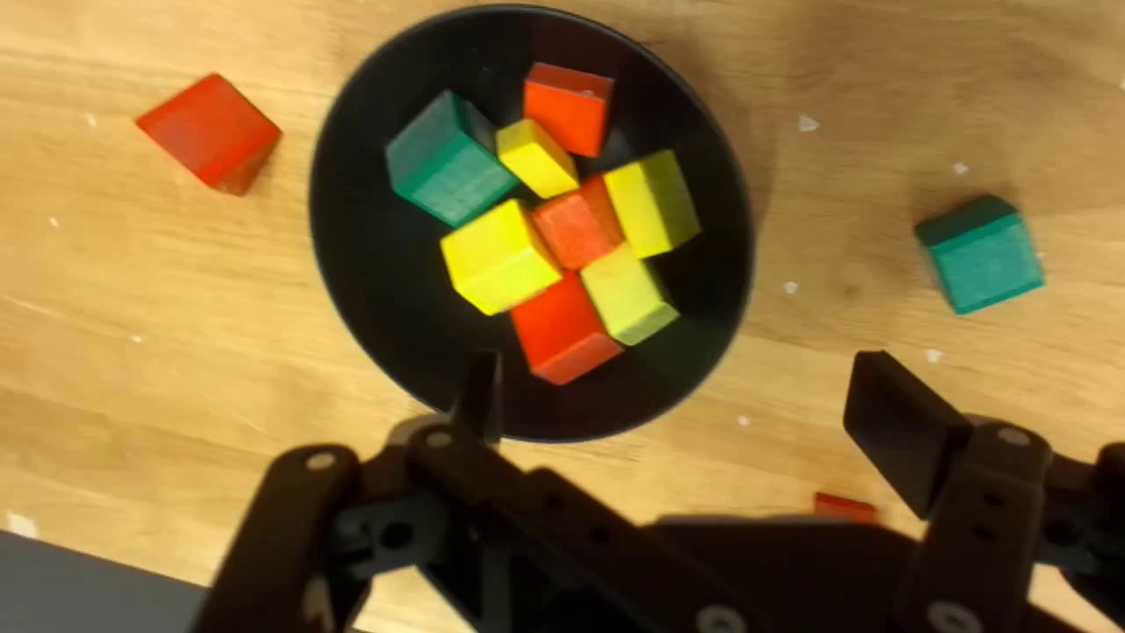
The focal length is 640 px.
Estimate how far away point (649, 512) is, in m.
0.373
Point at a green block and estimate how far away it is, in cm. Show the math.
Pixel: (974, 238)
Endpoints: (960, 207), (1001, 301)
Apparent size = √((1001 − 960)² + (301 − 207)²) = 103 px
True size ≈ 4.0 cm
Distance = focal length × true size / apparent size = 640 × 4.0 / 103 = 24.9 cm
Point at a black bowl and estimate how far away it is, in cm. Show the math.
Pixel: (470, 49)
Endpoints: (319, 140), (744, 302)
Apparent size = √((744 − 319)² + (302 − 140)²) = 455 px
True size ≈ 16.9 cm
Distance = focal length × true size / apparent size = 640 × 16.9 / 455 = 23.8 cm
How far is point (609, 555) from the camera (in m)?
0.080
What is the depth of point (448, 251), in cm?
28.4
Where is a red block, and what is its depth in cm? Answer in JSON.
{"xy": [208, 126], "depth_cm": 29.1}
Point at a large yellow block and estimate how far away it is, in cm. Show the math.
Pixel: (502, 266)
Endpoints: (453, 287), (538, 236)
Apparent size = √((538 − 453)² + (287 − 236)²) = 99 px
True size ≈ 4.4 cm
Distance = focal length × true size / apparent size = 640 × 4.4 / 99 = 28.4 cm
